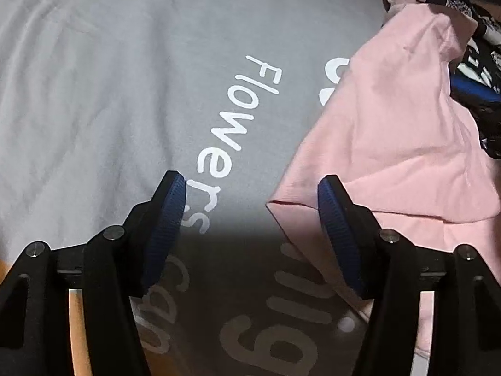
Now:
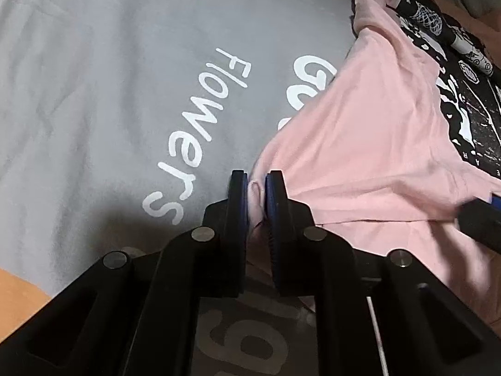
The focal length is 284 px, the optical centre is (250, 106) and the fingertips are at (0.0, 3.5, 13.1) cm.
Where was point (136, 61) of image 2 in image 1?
[168, 74]
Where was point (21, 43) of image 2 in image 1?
[53, 60]
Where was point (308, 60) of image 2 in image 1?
[339, 62]
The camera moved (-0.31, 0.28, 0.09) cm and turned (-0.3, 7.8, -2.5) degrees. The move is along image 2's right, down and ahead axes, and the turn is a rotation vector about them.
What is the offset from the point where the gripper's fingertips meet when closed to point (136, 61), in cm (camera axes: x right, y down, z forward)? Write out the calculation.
Match in image 1: (168, 74)
Lens distortion: too large to triangulate
Depth by eye: about 13.6 cm
Right of the camera: about -5.8 cm
Down from the camera: about -2.3 cm
From the fingertips = (right, down, depth) - fingertips = (-5.8, -2.3, 13.6) - (0.0, 3.5, 13.1) = (-5.8, -5.8, 0.5) cm
Between the fingers? no
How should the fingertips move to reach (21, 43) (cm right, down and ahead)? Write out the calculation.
Match in image 1: (53, 60)
Lens distortion: too large to triangulate
Depth by eye: about 11.8 cm
Right of the camera: about -12.9 cm
Down from the camera: about -3.5 cm
From the fingertips = (right, down, depth) - fingertips = (-12.9, -3.5, 11.8) - (0.0, 3.5, 13.1) = (-12.9, -7.0, -1.3) cm
Between the fingers? no
